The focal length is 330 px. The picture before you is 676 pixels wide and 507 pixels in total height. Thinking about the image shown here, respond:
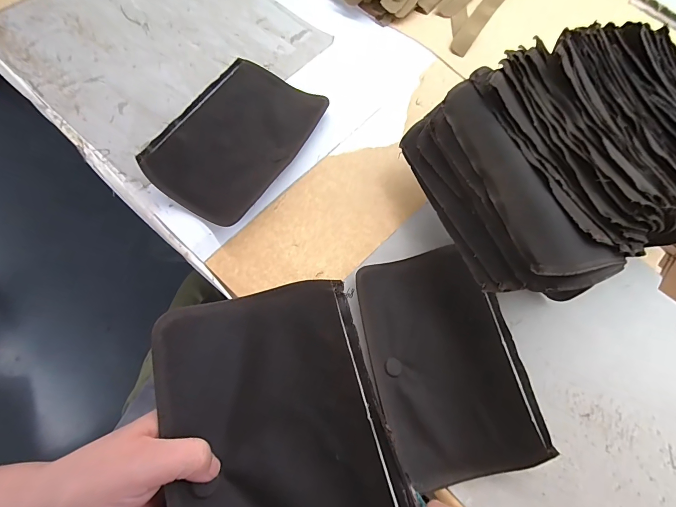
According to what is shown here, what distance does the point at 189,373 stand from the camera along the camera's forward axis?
0.22 m

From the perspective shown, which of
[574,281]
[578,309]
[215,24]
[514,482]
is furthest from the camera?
[215,24]

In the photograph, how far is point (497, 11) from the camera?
536 mm

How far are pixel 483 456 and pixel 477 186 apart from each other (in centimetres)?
25.8

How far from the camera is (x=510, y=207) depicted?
297 millimetres

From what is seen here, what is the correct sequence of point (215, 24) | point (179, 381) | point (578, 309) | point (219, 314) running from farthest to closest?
point (215, 24) → point (578, 309) → point (219, 314) → point (179, 381)

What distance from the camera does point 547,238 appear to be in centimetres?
28.2

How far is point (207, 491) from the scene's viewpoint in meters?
0.21

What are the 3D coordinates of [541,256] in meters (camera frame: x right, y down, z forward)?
(0.175, 0.002, 0.280)

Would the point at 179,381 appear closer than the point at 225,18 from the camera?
Yes

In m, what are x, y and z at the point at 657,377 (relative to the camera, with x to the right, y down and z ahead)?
(0.356, 0.138, 0.364)

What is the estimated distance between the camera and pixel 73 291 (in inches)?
54.13

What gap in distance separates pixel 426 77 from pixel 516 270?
337mm

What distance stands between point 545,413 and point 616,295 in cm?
17.3

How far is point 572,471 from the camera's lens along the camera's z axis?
0.33 meters

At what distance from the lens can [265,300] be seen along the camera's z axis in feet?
0.86

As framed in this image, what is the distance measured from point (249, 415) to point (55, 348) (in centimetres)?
146.8

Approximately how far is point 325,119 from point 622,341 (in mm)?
454

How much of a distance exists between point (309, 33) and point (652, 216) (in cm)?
50.1

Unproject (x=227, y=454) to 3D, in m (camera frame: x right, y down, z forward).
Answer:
(-0.075, 0.137, 0.221)

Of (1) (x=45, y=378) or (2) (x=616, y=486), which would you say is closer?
(2) (x=616, y=486)

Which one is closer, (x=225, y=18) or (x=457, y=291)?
(x=457, y=291)

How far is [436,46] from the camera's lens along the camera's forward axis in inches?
19.79
